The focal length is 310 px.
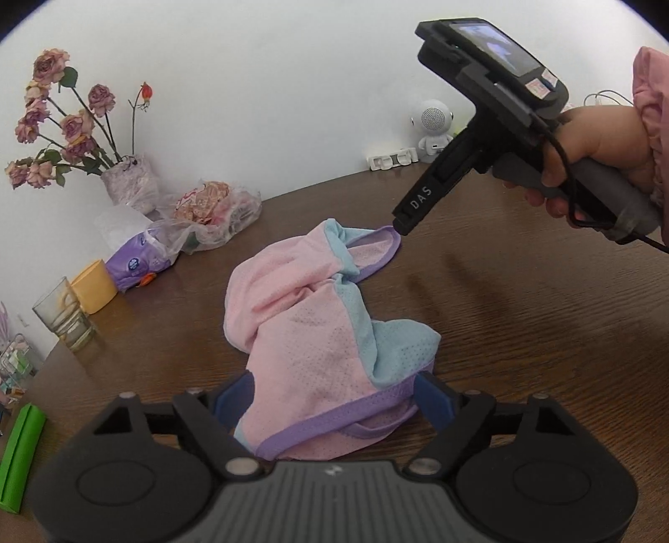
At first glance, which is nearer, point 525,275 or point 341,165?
point 525,275

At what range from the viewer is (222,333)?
0.964 ft

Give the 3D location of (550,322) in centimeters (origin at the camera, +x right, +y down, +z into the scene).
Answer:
(15.5, 1.5, 18.5)

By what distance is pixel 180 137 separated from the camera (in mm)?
589

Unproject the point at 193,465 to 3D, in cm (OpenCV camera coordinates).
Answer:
(-3.1, 3.5, 5.5)

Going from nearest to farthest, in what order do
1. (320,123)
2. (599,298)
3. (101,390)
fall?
(599,298)
(101,390)
(320,123)

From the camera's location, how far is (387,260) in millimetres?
306

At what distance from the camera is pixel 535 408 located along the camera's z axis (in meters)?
0.079

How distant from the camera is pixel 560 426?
0.226ft

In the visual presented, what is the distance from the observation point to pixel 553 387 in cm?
14.7

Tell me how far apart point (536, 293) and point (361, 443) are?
0.177 meters

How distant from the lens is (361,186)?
1.769 feet

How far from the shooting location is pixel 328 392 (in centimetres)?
16.7

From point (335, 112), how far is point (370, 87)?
9.4cm

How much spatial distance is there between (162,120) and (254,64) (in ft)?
0.841

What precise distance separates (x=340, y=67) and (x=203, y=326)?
0.563m

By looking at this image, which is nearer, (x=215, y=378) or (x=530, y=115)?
(x=530, y=115)

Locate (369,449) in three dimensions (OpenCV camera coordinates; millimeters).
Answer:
(19, 83, 160)

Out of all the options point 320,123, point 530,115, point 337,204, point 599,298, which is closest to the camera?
point 530,115

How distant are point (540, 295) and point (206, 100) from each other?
28.03 inches

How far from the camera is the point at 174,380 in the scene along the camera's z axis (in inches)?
10.11

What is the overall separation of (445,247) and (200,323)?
273 mm

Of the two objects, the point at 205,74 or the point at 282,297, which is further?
the point at 205,74
